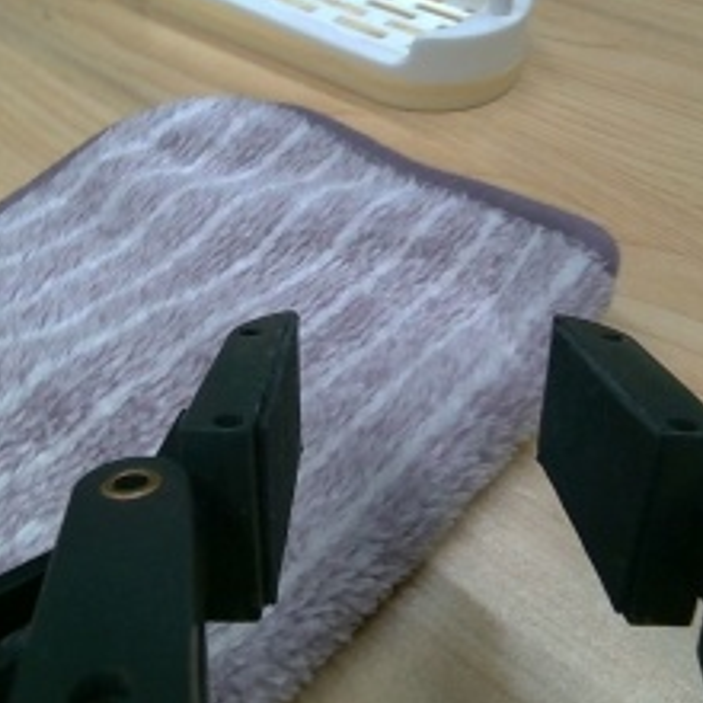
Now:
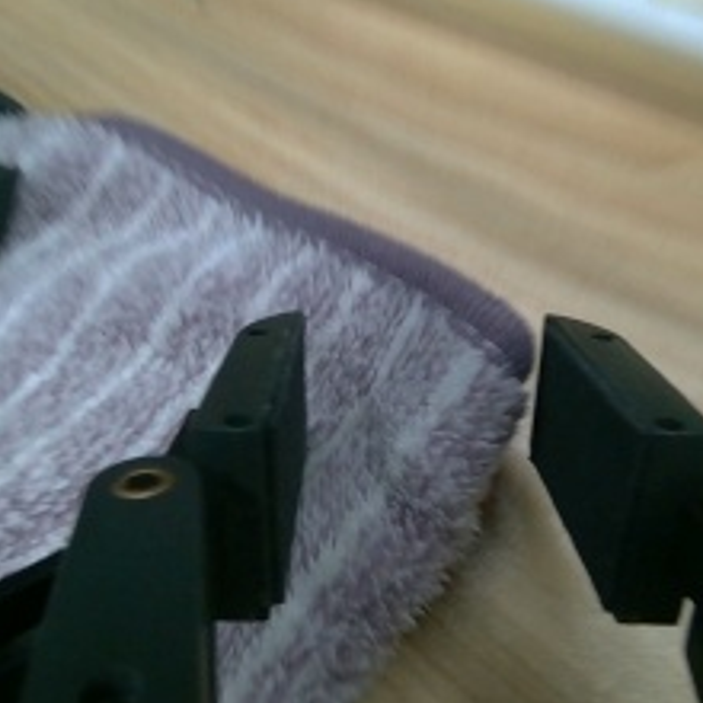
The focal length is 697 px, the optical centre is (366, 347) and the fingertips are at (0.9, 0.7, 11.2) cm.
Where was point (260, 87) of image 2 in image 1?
[72, 63]
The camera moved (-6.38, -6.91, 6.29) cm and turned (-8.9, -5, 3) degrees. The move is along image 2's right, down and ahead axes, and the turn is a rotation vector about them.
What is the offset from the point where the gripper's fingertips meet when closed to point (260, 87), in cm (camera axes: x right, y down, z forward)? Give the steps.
Same point in image 1: (72, 63)
Lens distortion: small
Without the rotation = (72, 63) rotated by (8.9, 5, -3) degrees = (104, -45)
Disparity in x = 104 − 260 = -156 px
Pixels from centre = 104 − 366 = -262 px
Depth = (focal length × move right − pixels from centre × move ahead) ÷ disparity = (697 × (-6.38) − (-262) × 6.29) ÷ (-156) = (-4446.86 − (-1647.98)) ÷ (-156) = -2798.88 ÷ (-156) = 17.9 cm
Right of the camera = (x − centre x) × depth ÷ focal length = (260 − 366) × 17.9 ÷ 697 = -2.7 cm
Down from the camera = (y − centre y) × depth ÷ focal length = (87 − 347) × 17.9 ÷ 697 = -6.7 cm
From the fingertips = (right, down, depth) − fingertips = (-2.7, -6.7, 17.9) − (0.9, 0.7, 11.2) = (-3.6, -7.4, 6.7) cm
Between the fingers? no
